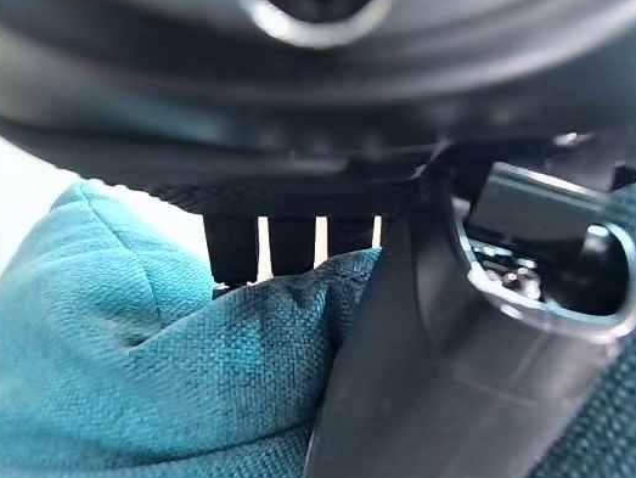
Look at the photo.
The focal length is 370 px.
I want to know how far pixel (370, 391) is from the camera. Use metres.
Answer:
0.073 metres
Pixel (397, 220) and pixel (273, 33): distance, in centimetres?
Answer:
4.2 centimetres
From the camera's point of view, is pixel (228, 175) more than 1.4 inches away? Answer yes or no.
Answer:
yes
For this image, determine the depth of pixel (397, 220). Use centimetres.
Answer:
7.5 centimetres
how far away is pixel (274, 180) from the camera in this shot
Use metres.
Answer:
0.067 metres
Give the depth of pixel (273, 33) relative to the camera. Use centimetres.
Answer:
4.7 centimetres
